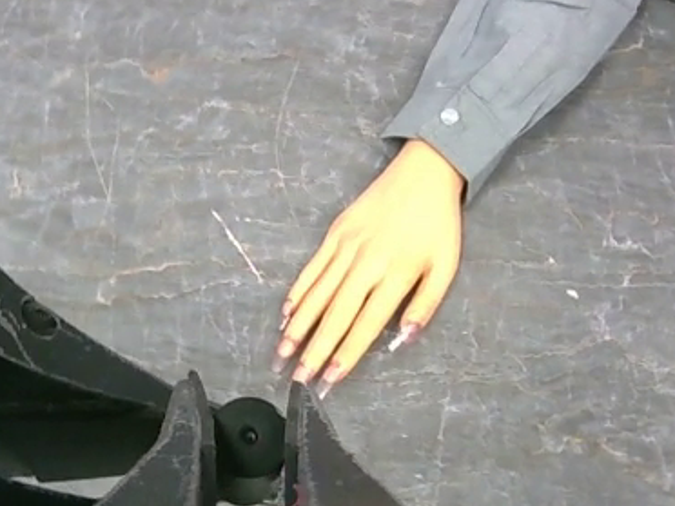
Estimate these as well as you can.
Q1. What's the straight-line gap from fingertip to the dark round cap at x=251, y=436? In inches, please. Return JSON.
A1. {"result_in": 0.4}

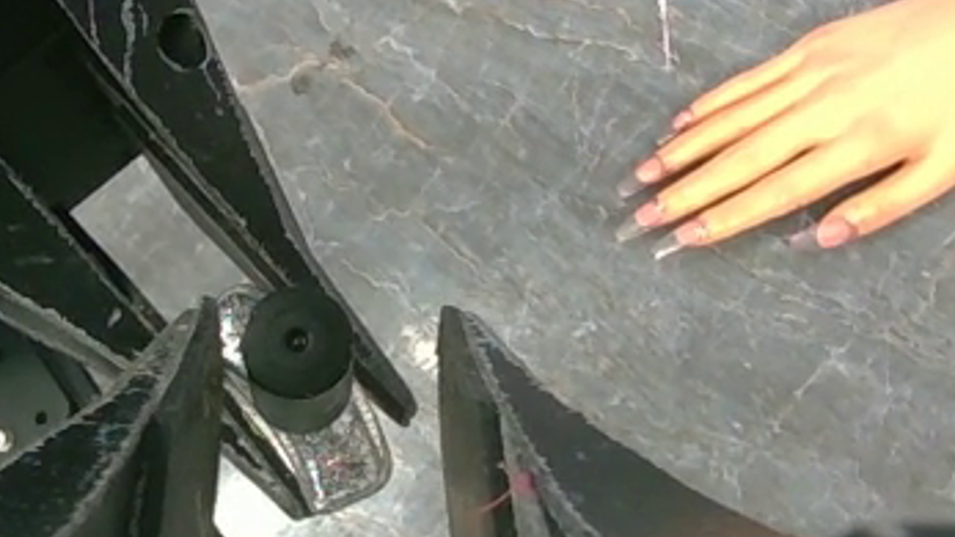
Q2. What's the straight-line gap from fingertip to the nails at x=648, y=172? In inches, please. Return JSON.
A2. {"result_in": 13.8}

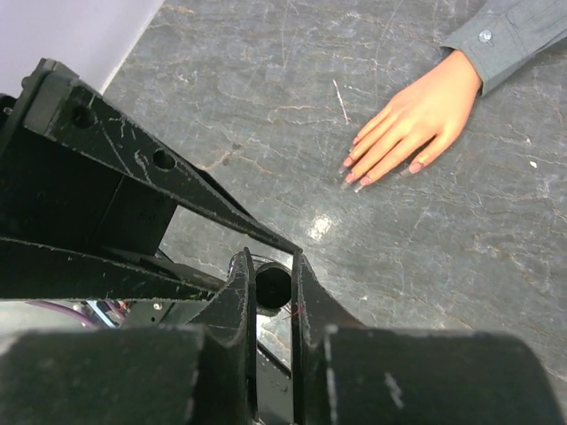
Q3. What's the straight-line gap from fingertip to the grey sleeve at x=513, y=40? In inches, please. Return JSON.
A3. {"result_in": 14.8}

